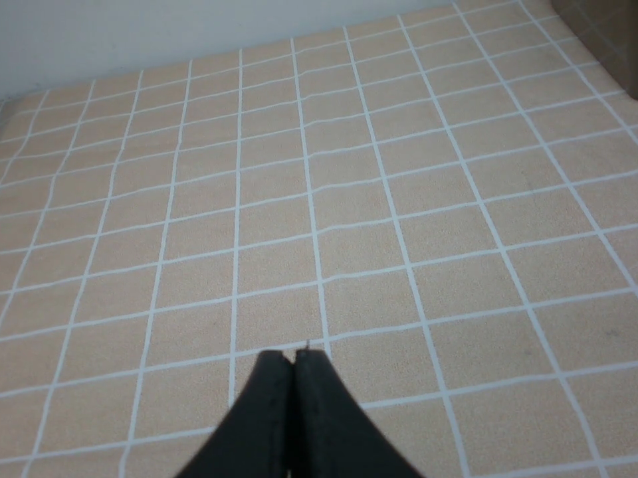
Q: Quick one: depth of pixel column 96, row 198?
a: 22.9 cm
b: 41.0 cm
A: b
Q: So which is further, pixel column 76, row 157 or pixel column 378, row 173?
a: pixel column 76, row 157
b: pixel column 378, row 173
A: a
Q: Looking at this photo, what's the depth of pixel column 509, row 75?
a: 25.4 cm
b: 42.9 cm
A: b
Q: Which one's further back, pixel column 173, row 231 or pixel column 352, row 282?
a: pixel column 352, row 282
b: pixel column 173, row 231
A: b
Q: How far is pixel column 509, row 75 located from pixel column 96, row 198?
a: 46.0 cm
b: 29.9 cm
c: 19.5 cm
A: b
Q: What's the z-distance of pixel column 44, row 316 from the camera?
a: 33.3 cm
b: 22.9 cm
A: a
